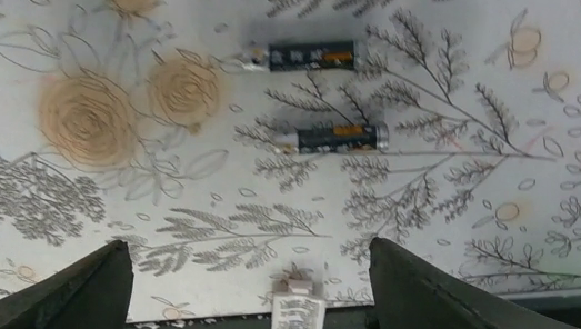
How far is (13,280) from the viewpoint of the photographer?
22.3cm

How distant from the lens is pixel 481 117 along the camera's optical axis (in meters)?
0.18

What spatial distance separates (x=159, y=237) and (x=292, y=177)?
0.07 metres

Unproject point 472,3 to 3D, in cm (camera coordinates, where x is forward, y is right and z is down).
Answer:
(16.6, 6.0, -5.3)

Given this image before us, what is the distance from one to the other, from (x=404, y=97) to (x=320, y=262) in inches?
3.24

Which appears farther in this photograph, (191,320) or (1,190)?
(191,320)

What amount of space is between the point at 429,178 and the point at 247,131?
0.245ft

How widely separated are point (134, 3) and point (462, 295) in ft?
0.45

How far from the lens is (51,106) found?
182 millimetres

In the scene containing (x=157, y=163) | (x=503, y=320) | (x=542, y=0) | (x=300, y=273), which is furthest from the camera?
(x=300, y=273)

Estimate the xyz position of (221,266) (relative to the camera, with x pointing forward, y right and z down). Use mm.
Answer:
(217, -32, 47)

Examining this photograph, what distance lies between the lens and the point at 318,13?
16.7 centimetres

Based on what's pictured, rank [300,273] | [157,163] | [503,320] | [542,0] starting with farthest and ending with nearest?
[300,273] > [157,163] > [542,0] > [503,320]

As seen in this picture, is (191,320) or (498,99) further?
(191,320)

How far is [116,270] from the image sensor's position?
0.13m

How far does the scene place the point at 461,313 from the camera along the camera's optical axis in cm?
8.7

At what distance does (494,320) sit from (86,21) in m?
0.16

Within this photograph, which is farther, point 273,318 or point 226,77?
point 273,318

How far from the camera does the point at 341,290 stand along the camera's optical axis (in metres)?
0.22

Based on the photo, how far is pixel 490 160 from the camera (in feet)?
0.63

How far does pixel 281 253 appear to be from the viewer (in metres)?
0.21

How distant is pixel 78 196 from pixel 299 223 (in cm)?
9.6

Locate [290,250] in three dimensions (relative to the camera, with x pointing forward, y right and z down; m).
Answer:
(0.212, 0.000, 0.038)
